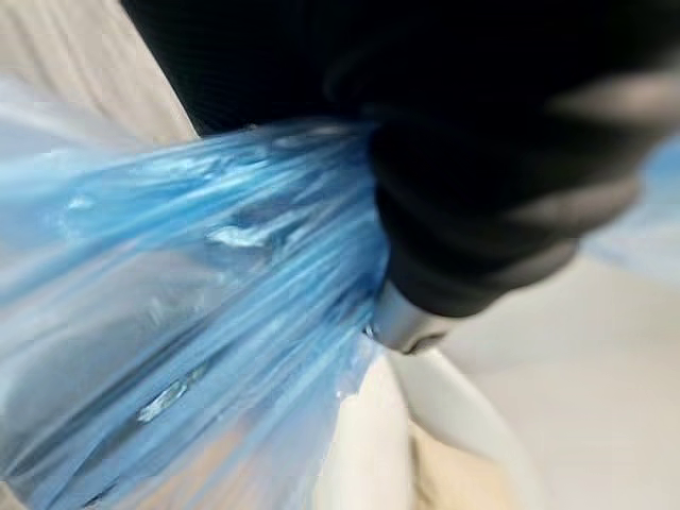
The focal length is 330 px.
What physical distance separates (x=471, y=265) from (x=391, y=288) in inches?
1.18

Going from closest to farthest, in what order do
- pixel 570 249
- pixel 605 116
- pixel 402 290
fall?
pixel 605 116
pixel 570 249
pixel 402 290

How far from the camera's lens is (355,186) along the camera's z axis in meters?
0.09

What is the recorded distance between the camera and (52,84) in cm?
66.1

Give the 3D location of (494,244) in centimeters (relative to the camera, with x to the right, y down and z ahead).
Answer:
(2.6, -0.5, 5.8)

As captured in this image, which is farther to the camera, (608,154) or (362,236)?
(362,236)

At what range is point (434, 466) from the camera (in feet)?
2.71

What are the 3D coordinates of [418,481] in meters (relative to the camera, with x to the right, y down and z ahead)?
(0.160, 0.469, 0.752)

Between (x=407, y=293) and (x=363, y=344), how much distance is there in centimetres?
4.8

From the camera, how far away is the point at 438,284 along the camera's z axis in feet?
0.24

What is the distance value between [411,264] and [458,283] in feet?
0.03

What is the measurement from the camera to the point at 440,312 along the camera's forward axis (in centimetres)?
8.3

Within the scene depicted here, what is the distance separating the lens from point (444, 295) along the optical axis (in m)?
0.08

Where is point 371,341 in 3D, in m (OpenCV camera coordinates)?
(0.009, 0.024, 0.118)

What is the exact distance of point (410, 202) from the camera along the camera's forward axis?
6.2cm

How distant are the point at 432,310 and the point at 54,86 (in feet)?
3.04

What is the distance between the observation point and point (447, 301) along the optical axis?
0.08m

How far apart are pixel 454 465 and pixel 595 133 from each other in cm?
97.2

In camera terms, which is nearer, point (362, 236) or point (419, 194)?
point (419, 194)

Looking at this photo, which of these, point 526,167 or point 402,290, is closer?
point 526,167

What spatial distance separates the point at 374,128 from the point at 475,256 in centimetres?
3.8

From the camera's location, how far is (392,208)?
0.07 metres

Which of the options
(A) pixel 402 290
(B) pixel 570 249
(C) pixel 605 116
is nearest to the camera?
(C) pixel 605 116
